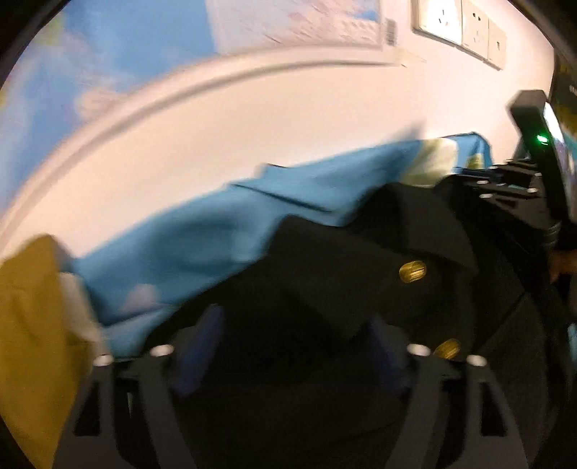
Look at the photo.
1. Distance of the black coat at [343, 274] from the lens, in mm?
The range from the camera to the black coat at [343, 274] is 147 mm.
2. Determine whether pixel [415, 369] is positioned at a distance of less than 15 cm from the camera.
Yes.
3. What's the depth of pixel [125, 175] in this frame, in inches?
From where the picture was taken, pixel [125, 175] is about 5.9 in away.
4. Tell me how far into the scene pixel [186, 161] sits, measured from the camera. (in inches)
From where the picture was taken, pixel [186, 161] is about 6.6 in away.
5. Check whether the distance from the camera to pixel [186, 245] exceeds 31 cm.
No.
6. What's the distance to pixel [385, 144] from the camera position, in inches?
From the lens, pixel [385, 144] is about 8.9 in away.
